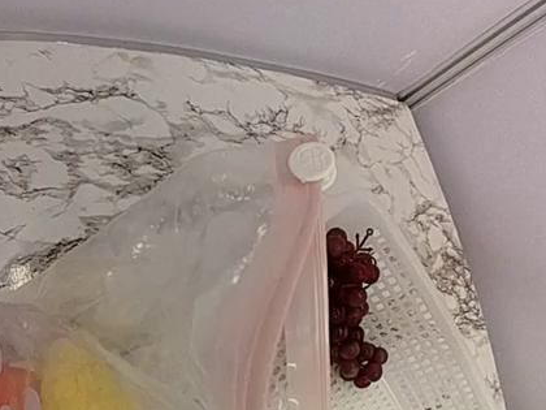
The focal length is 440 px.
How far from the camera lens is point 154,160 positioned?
16.64 inches

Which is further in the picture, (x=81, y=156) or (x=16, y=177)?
(x=81, y=156)

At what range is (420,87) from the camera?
784mm

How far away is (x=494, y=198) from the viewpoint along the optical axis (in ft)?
2.29

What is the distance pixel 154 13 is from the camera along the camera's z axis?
459 mm

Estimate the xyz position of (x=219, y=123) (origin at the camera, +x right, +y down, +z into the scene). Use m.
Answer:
(-0.061, -0.094, 0.494)

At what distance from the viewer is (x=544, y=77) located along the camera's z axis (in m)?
0.62

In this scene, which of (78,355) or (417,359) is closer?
(78,355)

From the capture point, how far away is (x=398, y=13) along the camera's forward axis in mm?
576

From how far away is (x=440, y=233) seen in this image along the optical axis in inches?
26.63

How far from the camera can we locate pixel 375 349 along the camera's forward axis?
1.449 feet

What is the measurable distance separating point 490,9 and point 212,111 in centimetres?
47.9

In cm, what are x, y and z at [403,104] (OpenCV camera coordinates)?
(24.3, -18.8, 78.2)

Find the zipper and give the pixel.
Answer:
[323,314]

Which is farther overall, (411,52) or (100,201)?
(411,52)

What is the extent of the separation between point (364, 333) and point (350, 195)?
17.1 cm

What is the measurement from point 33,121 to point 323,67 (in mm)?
448

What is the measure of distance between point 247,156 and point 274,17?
0.661 feet
